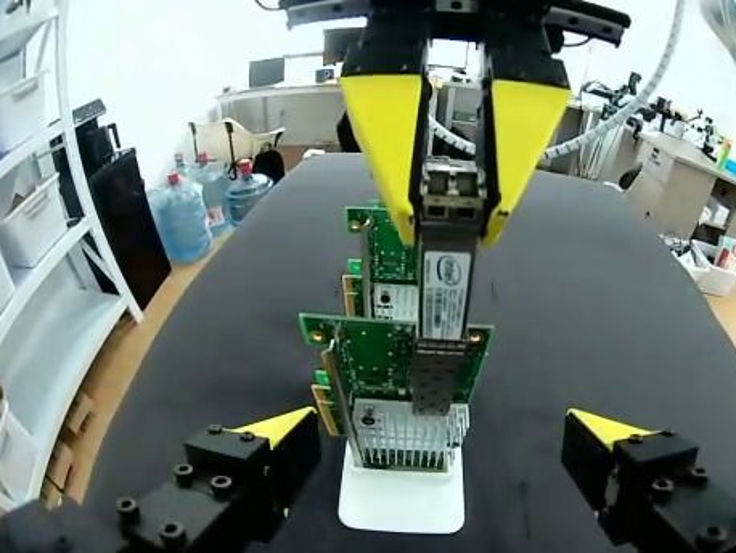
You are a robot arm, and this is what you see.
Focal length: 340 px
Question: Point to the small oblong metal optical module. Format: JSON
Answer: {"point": [449, 241]}

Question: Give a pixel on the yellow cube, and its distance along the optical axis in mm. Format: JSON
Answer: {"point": null, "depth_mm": null}

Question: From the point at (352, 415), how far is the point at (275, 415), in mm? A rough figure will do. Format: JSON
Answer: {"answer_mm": 129}

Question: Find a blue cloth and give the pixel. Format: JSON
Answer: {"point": null}

